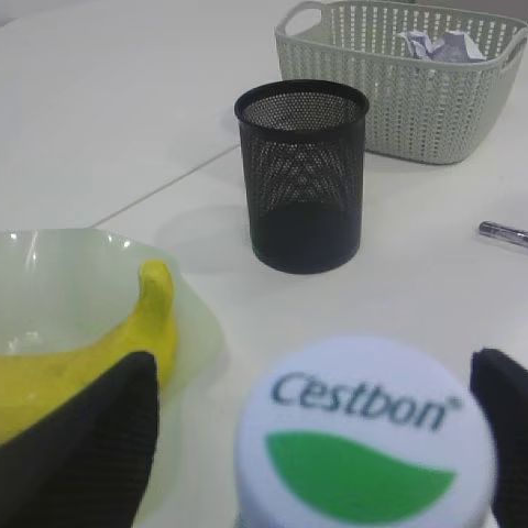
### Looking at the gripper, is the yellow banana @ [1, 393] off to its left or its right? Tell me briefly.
I'd say left.

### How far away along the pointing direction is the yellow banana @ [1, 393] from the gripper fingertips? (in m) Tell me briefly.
0.10m more.

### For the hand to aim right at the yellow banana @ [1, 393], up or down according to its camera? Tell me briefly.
Camera frame says down.

